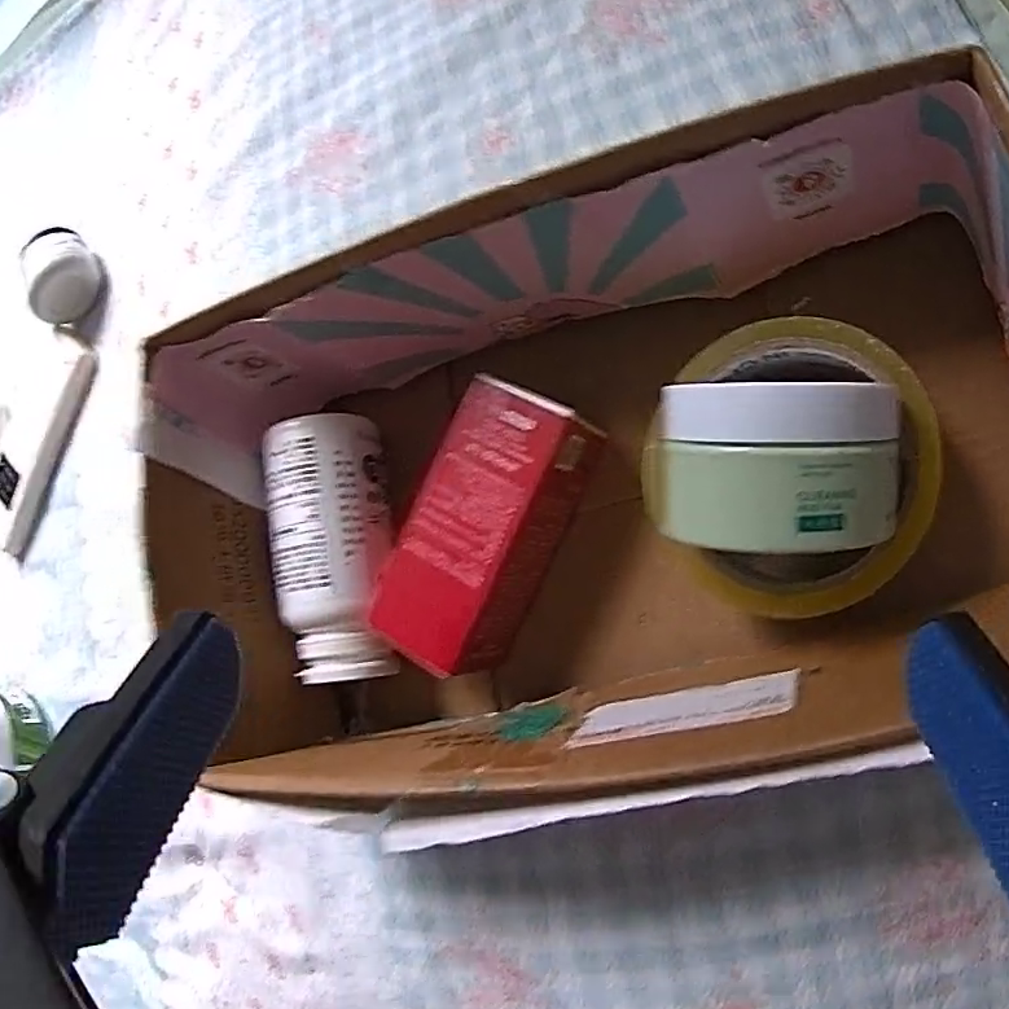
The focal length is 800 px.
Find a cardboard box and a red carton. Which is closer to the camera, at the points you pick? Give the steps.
Cardboard box: at (670, 755), depth ≈ 18.2 cm
Red carton: at (491, 525), depth ≈ 27.2 cm
Compare the depths: 18.2 < 27.2
Closer to the camera: cardboard box
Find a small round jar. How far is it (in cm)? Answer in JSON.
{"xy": [60, 276], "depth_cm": 42.9}
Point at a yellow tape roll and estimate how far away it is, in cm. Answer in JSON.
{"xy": [916, 535], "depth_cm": 21.6}
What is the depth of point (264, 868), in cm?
32.6
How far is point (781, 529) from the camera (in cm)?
19.6
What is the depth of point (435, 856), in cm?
29.4
